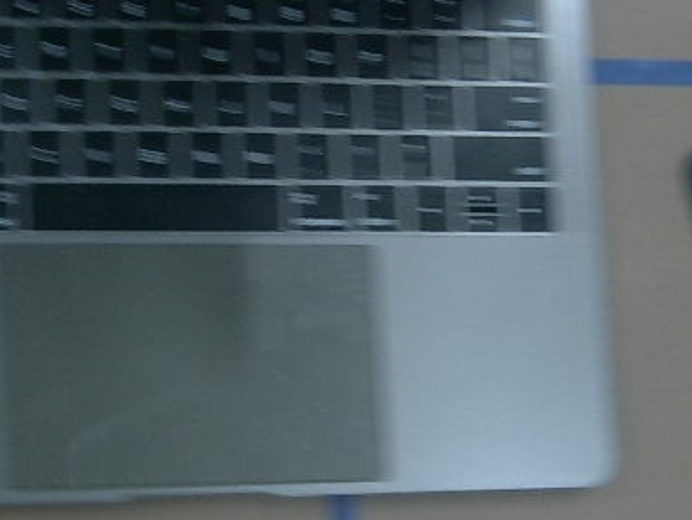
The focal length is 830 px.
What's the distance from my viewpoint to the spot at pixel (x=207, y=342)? 30.0 centimetres
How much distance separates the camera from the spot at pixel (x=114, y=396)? 29.6 centimetres
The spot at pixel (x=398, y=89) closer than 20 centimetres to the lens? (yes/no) no
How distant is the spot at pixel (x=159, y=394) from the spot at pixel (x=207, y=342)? 2.6 centimetres
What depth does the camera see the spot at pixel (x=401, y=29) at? 31.4 centimetres
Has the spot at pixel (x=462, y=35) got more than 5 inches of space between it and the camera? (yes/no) yes
